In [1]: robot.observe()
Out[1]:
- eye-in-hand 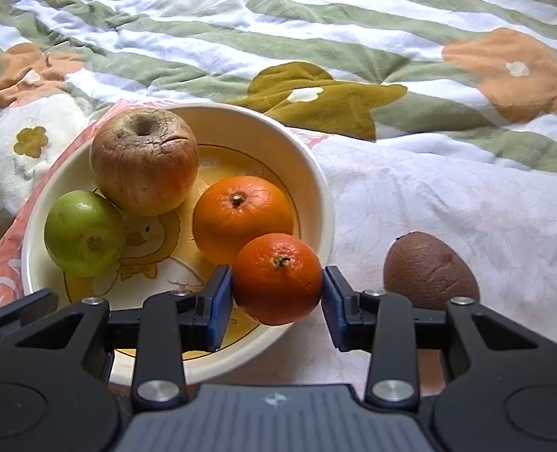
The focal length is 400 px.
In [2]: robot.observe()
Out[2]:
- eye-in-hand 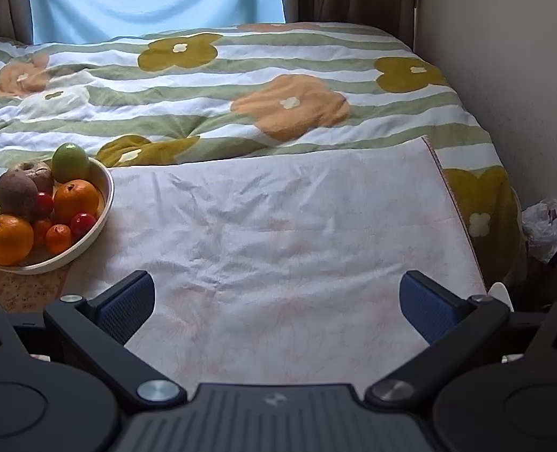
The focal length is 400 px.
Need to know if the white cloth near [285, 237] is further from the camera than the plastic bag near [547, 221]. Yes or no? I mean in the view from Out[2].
No
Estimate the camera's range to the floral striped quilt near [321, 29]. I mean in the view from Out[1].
0.694 m
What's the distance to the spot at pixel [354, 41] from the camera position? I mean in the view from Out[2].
1.218 m
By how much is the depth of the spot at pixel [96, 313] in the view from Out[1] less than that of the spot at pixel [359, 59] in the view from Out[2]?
1.040 m
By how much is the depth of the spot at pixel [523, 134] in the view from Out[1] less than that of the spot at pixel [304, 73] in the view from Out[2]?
0.526 m
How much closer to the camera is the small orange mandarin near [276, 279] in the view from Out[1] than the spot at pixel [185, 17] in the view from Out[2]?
1.362 m
